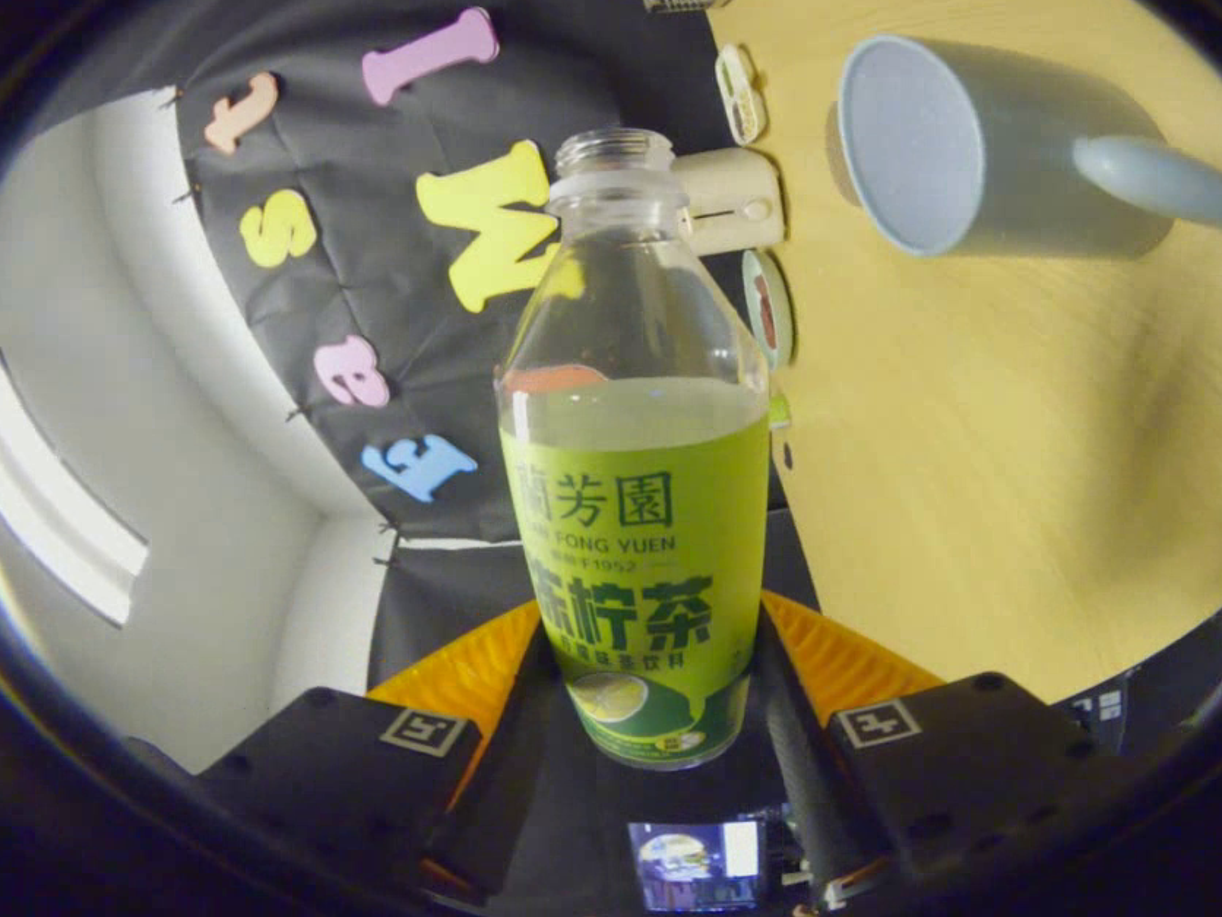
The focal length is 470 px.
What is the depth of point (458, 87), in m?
0.599
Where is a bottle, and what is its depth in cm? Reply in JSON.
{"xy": [633, 373], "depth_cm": 8.4}
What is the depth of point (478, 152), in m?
0.702
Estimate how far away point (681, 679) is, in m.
0.093
